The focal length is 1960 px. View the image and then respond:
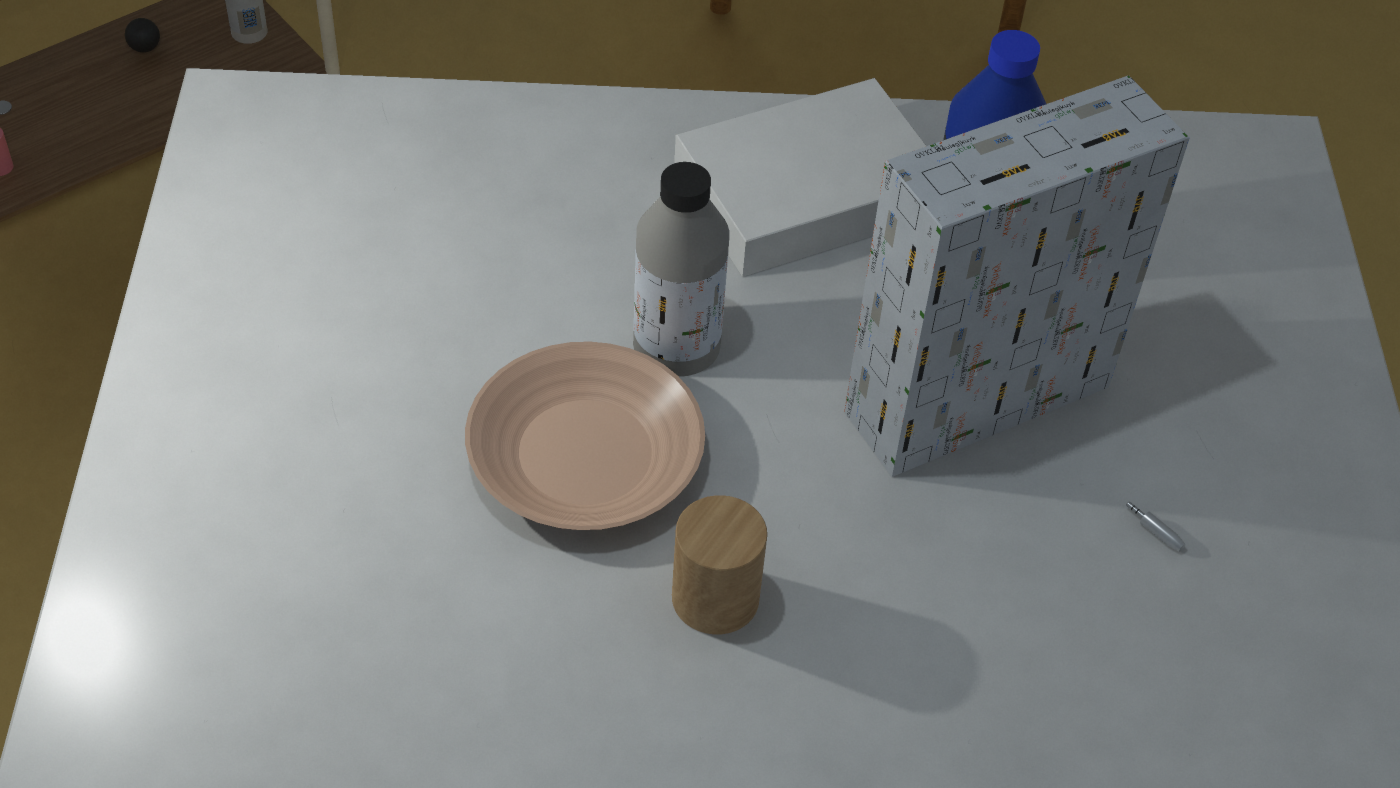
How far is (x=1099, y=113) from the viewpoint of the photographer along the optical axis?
1108mm

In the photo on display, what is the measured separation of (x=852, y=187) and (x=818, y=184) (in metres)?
0.023

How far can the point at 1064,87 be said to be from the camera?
252.0 cm

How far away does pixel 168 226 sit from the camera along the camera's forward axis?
132.4 centimetres

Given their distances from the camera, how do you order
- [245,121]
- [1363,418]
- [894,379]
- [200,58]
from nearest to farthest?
[894,379] → [1363,418] → [245,121] → [200,58]

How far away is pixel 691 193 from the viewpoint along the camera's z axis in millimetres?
1156

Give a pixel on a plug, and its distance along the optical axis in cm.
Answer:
[1158,528], 119.0 cm

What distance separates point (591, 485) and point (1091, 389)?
33.0 centimetres

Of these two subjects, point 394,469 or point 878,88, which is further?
point 878,88

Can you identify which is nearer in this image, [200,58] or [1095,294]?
[1095,294]

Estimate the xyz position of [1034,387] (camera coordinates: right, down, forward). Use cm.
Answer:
(20.9, -0.4, 122.1)

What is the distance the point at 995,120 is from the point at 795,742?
0.405m

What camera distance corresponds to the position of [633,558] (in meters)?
1.168

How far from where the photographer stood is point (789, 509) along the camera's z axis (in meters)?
1.196

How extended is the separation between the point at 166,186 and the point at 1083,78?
149.0 cm

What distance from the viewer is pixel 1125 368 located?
128.2 centimetres

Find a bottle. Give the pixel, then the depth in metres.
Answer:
(681, 273), 1.185 metres

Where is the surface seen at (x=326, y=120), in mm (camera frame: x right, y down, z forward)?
(-267, -195, 1397)

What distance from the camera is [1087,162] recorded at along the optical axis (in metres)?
1.082
